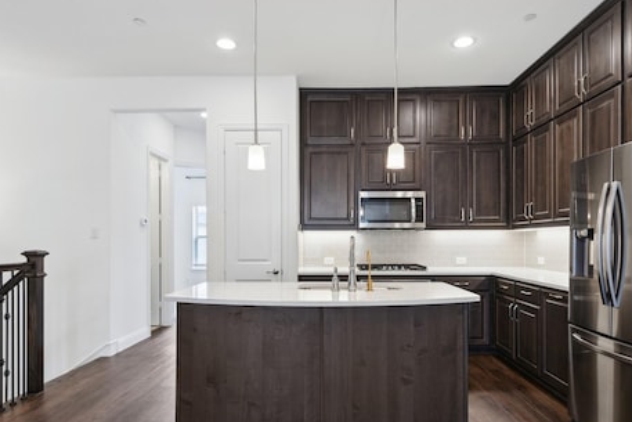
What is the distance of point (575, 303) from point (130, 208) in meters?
4.63

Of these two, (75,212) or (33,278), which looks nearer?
(33,278)

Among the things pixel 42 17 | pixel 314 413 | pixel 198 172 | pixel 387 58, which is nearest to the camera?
pixel 314 413

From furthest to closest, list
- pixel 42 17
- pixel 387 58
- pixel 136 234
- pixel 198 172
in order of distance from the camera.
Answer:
pixel 198 172, pixel 136 234, pixel 387 58, pixel 42 17

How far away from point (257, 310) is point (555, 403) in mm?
2370

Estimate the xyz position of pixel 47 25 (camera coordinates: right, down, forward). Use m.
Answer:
(-2.11, -1.45, 3.76)

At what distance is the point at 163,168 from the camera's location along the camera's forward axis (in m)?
6.54

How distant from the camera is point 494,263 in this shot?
517 cm

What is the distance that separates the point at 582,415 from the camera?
2720 mm

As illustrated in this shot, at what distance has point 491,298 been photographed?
4.56 metres

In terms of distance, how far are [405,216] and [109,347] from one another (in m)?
3.49

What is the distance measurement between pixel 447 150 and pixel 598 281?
2.73 meters

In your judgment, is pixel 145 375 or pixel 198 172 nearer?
pixel 145 375

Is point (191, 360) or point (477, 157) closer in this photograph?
point (191, 360)

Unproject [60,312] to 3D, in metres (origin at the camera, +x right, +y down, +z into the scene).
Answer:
(-2.61, 1.04, 4.66)

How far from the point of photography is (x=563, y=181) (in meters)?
3.90

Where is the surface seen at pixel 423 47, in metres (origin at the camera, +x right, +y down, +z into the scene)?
(0.95, -1.42, 4.07)

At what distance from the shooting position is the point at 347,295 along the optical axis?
9.13 feet

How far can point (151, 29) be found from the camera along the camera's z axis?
381 cm

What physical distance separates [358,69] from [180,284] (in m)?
4.76

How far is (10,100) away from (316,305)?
4334 mm

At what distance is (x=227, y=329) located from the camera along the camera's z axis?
2.82m

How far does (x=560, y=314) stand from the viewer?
10.8ft
